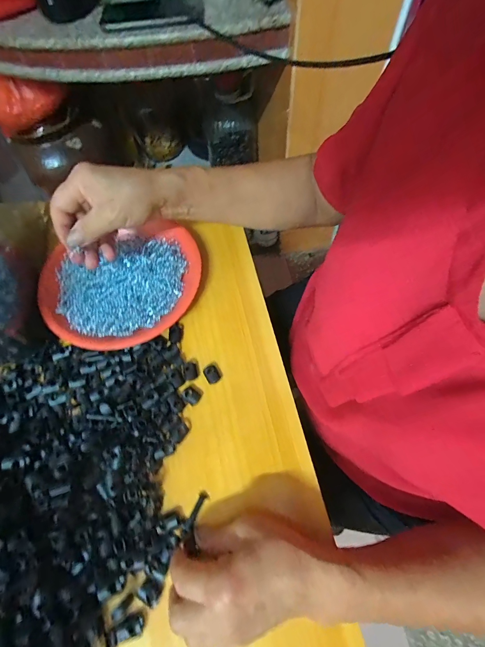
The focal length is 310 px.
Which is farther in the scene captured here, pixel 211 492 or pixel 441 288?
pixel 211 492

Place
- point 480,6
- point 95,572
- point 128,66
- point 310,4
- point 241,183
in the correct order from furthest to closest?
point 128,66
point 310,4
point 241,183
point 95,572
point 480,6

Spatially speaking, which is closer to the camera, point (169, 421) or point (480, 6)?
point (480, 6)

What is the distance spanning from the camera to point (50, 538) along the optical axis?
26.1 centimetres

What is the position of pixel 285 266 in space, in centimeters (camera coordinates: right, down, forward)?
(14.3, -18.8, 102.7)

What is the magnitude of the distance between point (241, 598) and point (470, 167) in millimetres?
296

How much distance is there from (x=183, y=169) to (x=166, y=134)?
3.180ft

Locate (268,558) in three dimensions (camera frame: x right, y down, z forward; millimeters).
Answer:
(19, 170, 226)

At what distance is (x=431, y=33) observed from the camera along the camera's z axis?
0.579 feet

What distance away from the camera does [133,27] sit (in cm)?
50.3

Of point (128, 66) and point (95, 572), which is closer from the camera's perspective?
point (95, 572)

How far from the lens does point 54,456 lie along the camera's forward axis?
294 mm

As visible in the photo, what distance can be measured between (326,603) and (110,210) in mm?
357

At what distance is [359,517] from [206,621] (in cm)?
26.5

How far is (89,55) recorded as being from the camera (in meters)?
0.529

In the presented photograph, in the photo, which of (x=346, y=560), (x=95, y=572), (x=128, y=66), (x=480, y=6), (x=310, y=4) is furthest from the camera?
(x=128, y=66)

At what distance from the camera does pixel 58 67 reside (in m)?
0.548

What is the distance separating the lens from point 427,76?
0.181 metres

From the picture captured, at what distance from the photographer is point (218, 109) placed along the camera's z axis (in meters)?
0.865

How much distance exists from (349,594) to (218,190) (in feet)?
1.205

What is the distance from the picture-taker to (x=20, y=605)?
23.5 cm

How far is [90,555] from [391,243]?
342 millimetres

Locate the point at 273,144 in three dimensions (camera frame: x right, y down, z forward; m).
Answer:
(0.083, -0.485, 0.843)
